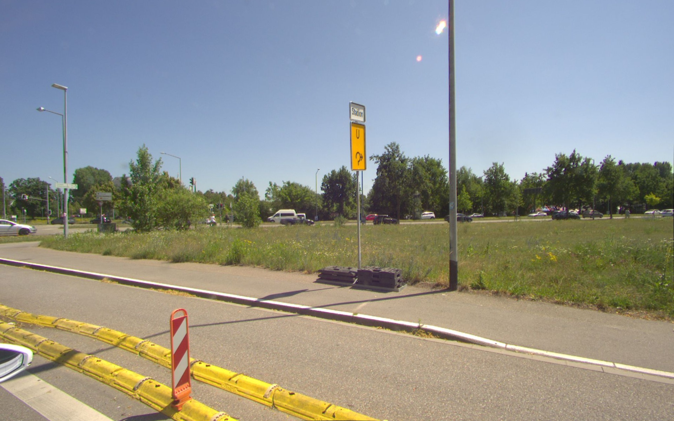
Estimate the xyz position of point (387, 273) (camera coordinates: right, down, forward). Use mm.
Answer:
(951, 1028, 6509)

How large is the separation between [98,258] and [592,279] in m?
14.3

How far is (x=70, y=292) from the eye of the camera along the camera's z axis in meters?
7.25

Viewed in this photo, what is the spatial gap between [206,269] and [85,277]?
3.14 meters

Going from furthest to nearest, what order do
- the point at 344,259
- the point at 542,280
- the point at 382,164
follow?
the point at 382,164 > the point at 344,259 > the point at 542,280

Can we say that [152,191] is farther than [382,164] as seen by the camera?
No

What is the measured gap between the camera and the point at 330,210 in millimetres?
75539

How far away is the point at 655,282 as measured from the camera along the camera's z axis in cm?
615

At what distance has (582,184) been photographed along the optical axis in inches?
2023

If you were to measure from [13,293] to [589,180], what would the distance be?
63.5 meters

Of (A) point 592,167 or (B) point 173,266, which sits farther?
(A) point 592,167

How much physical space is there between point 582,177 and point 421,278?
56.9m

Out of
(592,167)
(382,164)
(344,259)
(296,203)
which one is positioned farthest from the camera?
(296,203)

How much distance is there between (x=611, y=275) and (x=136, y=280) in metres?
10.3

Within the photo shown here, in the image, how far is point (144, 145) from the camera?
24.3m

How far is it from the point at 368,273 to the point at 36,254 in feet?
45.9

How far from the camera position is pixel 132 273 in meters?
8.93

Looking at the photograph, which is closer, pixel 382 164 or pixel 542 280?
pixel 542 280

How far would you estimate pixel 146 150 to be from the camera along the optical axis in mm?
24393

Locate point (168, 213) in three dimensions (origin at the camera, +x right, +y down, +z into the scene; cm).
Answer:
(-1243, -24, 2535)

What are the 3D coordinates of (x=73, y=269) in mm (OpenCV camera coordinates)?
(-7423, 1437, 9709)

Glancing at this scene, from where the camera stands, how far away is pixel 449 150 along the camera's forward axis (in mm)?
6325

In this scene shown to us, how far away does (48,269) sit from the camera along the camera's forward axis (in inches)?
411
